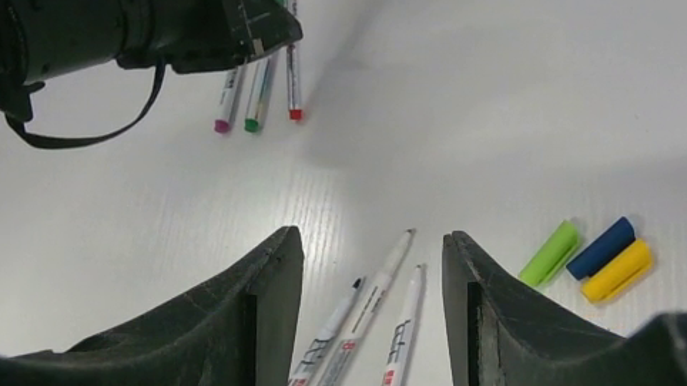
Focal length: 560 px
Rotating the image by a half turn, which half holds the yellow cap at pixel (632, 264), left or right? -> left
After a pan to centre the yellow cap at pixel (632, 264) that goes twice as far as needed, on which side of centre does the yellow cap at pixel (632, 264) end up, right or left? -> left
If you swept your gaze across the photo from one side edge to the other, which edge, left or right, should you start from to reach the lime-green pen cap at pixel (556, 252) as early as possible? -> right
If the gripper must move away from the dark blue cap at pixel (619, 235), should it shift left or right in this view? -> left
Which direction, left or right, would the lime-green pen cap at pixel (556, 252) travel in this view if relocated to the gripper's other side? -> left
